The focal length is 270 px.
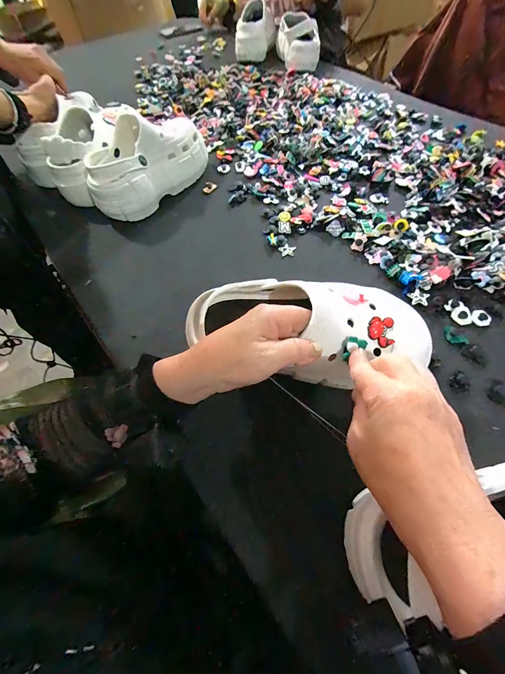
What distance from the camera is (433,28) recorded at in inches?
40.62

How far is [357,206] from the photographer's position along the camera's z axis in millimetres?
494

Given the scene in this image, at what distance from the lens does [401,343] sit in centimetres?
25.8

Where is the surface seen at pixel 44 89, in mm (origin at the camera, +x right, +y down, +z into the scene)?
(-396, -471, 521)

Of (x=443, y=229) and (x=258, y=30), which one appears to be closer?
(x=443, y=229)

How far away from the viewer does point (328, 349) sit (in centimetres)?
25.1

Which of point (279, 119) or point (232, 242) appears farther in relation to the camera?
point (279, 119)

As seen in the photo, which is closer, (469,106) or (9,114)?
(9,114)

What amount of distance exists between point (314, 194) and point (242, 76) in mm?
595

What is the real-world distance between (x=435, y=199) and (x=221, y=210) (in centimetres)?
38.8

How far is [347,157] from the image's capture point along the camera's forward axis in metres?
0.579

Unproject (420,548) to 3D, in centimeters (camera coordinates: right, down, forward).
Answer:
(8.6, 10.8, 14.0)

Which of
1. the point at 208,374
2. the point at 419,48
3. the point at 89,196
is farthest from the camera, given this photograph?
the point at 419,48

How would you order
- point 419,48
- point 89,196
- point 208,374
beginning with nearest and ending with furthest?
point 208,374
point 89,196
point 419,48

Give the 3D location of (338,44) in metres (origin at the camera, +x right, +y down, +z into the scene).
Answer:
(0.312, -1.058, 0.993)

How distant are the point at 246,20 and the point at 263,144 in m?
0.620

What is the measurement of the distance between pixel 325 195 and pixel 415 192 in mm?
167

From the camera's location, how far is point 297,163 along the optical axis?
568 millimetres

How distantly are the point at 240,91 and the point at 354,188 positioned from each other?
1.675 ft

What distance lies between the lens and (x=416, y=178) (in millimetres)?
535

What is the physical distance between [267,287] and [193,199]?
0.354 m

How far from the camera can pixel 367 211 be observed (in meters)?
0.486

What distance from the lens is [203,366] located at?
21.4 cm
